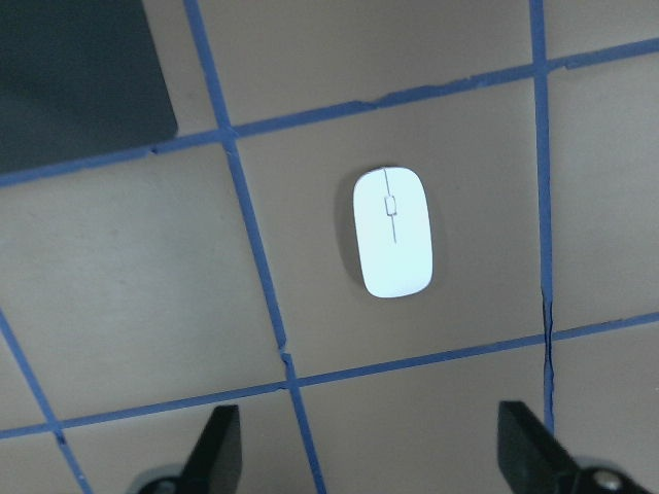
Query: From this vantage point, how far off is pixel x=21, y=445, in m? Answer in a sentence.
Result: Pixel x=21, y=445 sits about 0.475 metres away.
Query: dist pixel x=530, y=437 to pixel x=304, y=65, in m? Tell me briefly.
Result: 0.299 metres
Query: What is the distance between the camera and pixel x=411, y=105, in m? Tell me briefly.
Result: 0.362 metres.
